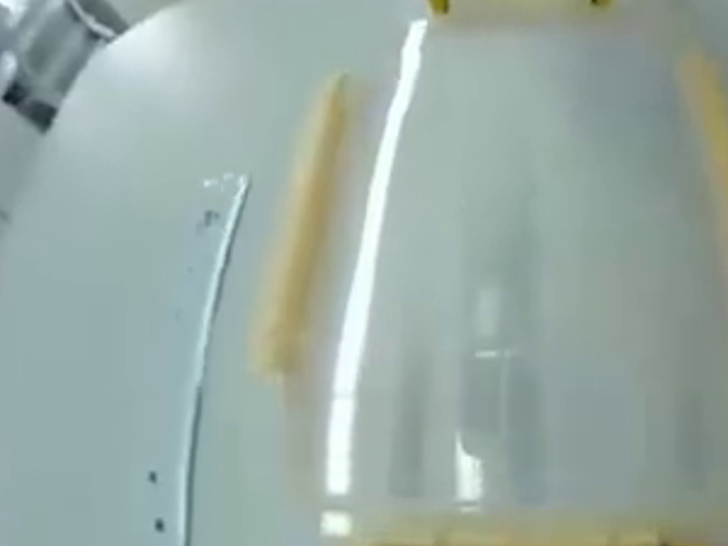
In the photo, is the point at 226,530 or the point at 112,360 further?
the point at 112,360

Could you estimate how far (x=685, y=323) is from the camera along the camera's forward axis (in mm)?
162

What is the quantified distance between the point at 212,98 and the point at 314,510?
416 millimetres

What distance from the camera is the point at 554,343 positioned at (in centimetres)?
18.1

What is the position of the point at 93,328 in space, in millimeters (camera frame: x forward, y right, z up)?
(436, -263, -44)

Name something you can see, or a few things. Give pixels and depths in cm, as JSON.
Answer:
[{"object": "storage box", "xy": [527, 280], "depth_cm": 19.9}]

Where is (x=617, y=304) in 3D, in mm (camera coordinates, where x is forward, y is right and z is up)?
(177, 96, -11)

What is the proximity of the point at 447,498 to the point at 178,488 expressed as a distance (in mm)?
220

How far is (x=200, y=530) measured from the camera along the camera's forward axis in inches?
11.42

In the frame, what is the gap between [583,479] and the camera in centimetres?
15.4

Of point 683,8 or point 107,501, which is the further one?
point 107,501

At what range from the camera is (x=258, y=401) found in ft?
1.004

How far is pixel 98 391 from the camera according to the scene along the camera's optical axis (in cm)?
39.6

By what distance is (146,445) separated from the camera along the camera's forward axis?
34.0cm

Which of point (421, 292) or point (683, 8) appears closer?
point (421, 292)

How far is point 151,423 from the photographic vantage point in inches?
13.62

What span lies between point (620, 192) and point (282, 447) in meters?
0.226

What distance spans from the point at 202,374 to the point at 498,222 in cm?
22.8
